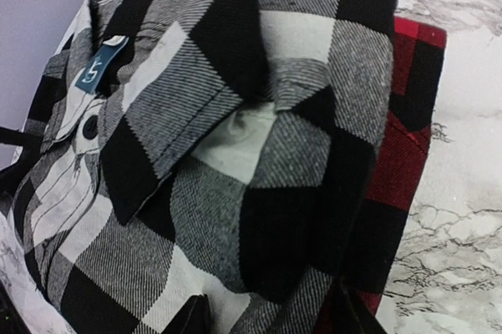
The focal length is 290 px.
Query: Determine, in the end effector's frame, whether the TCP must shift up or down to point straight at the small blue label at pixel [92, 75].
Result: up
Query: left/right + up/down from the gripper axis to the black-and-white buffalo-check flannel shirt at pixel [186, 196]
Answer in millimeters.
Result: 24mm left, 39mm up
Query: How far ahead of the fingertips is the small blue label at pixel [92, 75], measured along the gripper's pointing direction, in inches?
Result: 2.9in
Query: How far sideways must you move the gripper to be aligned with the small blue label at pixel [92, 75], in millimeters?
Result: 88mm left
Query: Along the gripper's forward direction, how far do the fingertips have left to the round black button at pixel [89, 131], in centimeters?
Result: 5.2cm
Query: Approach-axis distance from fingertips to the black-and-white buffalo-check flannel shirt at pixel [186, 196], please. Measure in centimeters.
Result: 1.3cm
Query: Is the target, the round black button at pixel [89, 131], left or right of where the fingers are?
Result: left
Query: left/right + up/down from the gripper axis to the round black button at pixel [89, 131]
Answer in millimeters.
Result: 81mm left, 49mm up
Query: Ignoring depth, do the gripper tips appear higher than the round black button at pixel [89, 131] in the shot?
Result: no
